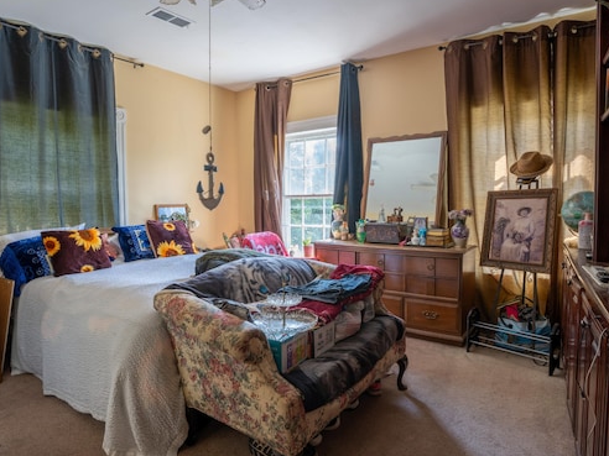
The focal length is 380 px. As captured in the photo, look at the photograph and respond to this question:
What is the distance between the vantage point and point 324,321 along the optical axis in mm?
1896

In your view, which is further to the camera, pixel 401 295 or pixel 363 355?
pixel 401 295

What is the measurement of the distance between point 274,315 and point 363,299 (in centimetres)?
62

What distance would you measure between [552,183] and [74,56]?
4.17m

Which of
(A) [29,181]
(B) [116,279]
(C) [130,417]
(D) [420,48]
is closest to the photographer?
(C) [130,417]

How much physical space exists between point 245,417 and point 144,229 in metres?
2.40

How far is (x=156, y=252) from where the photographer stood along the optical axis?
340cm

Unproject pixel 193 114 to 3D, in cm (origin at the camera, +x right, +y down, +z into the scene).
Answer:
(-130, -133, 452)

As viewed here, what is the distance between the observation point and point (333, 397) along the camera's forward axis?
67.0 inches

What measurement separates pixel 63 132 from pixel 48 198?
1.93 ft

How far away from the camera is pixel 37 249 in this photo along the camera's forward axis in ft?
9.16

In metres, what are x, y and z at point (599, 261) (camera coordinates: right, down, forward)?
(1.49, 0.17, 1.93)

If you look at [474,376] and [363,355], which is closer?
[363,355]

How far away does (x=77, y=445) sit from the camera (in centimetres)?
192

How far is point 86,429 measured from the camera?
206 cm

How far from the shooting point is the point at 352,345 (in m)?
1.99

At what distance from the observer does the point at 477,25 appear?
3150 mm

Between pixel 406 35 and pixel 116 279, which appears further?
pixel 406 35

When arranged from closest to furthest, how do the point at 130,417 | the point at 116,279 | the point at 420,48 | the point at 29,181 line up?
1. the point at 130,417
2. the point at 116,279
3. the point at 29,181
4. the point at 420,48

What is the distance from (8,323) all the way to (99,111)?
1.97 meters

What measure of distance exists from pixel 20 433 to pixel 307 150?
141 inches

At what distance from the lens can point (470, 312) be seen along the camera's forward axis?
9.98 ft

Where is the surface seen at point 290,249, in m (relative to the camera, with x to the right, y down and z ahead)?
(-0.18, 0.26, 4.80)
